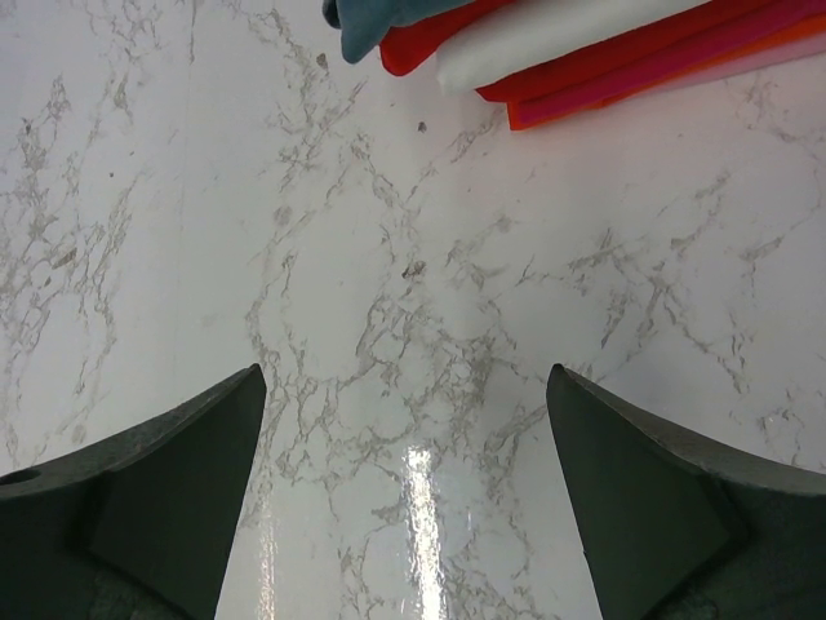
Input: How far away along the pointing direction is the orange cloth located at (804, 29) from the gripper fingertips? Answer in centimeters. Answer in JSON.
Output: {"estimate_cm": 13.7}
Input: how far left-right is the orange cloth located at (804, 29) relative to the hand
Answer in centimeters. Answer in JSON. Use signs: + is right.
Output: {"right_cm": 16.3}
